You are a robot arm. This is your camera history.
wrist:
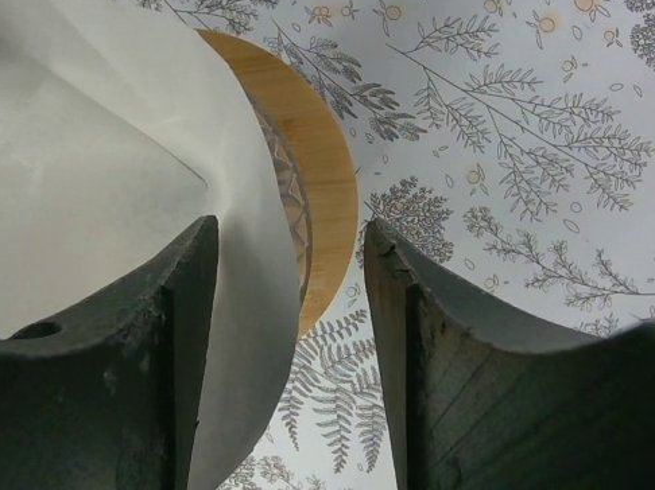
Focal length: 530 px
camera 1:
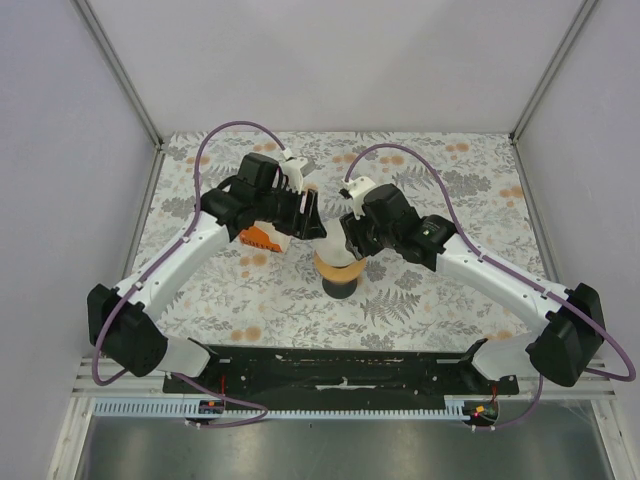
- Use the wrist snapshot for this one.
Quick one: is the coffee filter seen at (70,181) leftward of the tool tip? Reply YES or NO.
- YES
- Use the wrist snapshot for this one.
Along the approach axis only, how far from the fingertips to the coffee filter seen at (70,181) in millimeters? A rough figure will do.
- approximately 8mm
